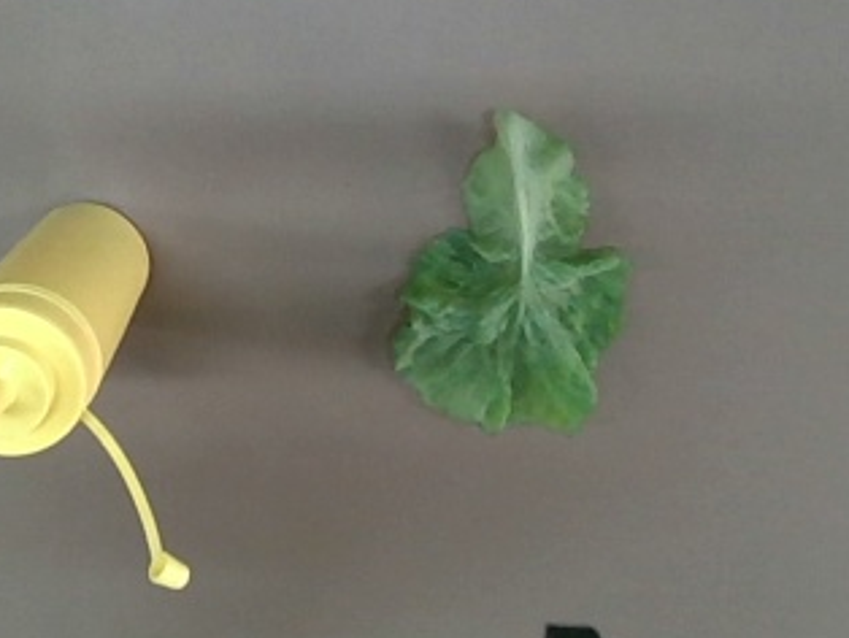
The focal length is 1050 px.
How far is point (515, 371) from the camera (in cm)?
54.8
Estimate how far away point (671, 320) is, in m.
0.551
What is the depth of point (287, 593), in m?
0.606
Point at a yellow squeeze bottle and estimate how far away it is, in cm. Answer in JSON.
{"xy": [17, 363], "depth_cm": 38.2}
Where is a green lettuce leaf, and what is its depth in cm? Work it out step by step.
Pixel: (515, 304)
Edges: (473, 420), (570, 153)
Size in the image = √((570 − 473)² + (420 − 153)²) = 284 px
Actual size ≈ 15.0 cm
Depth = focal length × actual size / size in the image = 1050 × 15.0 / 284 = 55.5 cm
